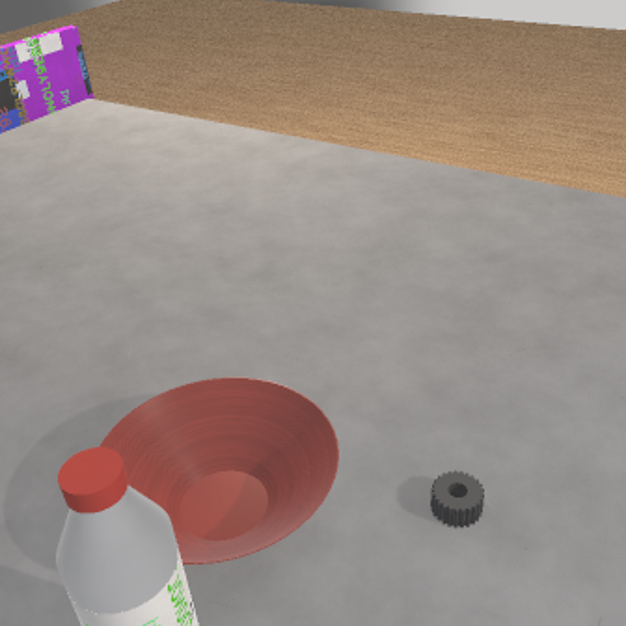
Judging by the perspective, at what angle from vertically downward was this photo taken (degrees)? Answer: 55 degrees
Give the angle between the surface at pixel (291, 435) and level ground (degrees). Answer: 42 degrees
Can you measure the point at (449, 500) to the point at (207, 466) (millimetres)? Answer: 191 millimeters
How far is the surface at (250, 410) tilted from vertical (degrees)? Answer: 47 degrees
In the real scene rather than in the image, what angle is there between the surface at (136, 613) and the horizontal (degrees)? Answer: 90 degrees
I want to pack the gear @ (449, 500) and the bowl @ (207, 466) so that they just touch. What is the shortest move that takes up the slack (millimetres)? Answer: 74 millimeters
